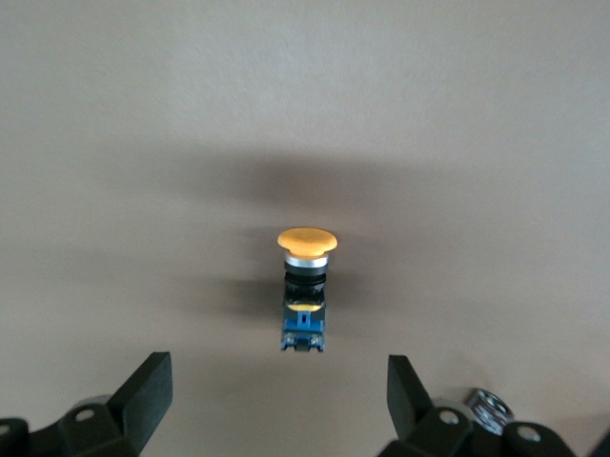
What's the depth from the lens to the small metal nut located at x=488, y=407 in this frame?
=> 28.5 cm.
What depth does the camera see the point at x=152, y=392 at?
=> 13.1 cm.
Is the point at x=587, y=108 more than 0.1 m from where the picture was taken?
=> Yes.
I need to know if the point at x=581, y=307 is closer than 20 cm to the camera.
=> No.
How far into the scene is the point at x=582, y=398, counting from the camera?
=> 30.6 cm.
